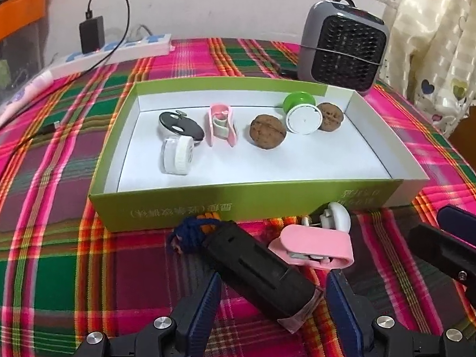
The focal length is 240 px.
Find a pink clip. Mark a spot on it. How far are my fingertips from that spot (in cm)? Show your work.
Where the fingertips would meet: at (272, 276), depth ≈ 13.1 cm
Pink clip: at (317, 248), depth ≈ 12.9 cm
Ahead = object depth - fingertip depth = 12.9 - 13.1 = -0.2 cm
Right of the fingertips ≈ 2.4 cm
Down from the fingertips ≈ -1.6 cm
Distance = √(ahead² + right² + down²) = √((-0.2)² + 2.4² + (-1.6)²) = 2.9 cm
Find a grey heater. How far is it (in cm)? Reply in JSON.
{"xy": [344, 41], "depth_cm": 24.1}
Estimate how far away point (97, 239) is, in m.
0.125
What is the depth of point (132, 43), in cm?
29.2
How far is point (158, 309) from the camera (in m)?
0.112
